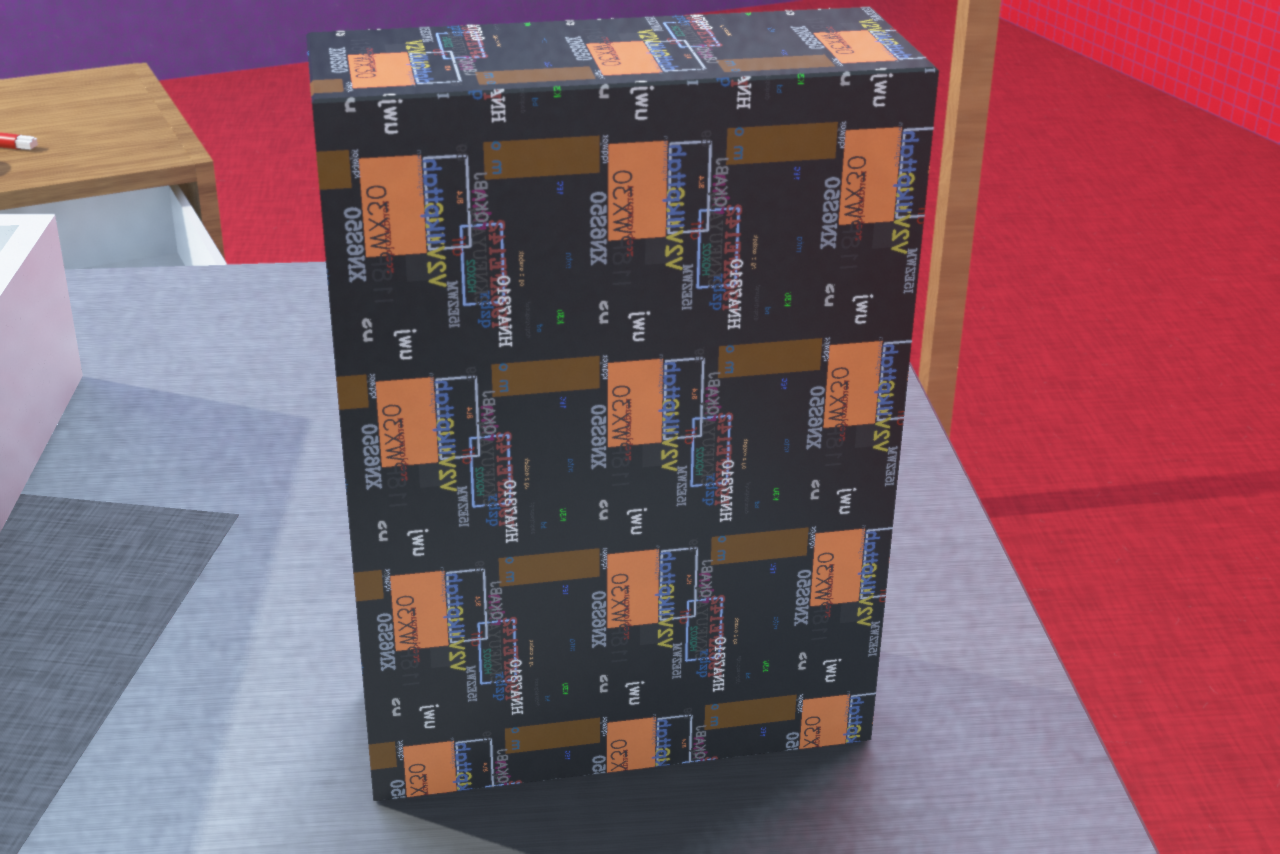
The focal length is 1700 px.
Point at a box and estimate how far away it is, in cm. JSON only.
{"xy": [619, 380], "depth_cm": 45.0}
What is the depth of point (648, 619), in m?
0.49
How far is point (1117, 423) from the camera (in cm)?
224.7
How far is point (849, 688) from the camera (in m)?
0.52
